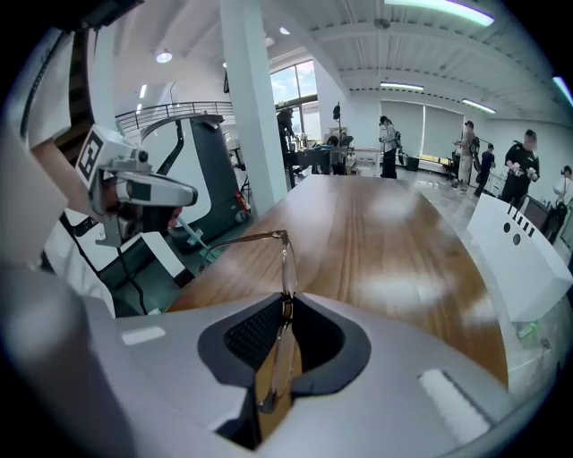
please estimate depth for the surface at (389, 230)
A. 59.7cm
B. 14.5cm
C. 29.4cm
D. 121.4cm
C. 29.4cm

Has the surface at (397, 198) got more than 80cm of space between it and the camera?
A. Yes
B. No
B. No

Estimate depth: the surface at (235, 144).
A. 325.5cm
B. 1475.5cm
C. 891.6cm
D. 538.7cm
D. 538.7cm

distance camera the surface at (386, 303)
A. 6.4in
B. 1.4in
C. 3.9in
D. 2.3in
A. 6.4in

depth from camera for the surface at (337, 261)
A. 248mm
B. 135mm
A. 248mm

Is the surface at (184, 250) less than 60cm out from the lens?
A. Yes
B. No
B. No

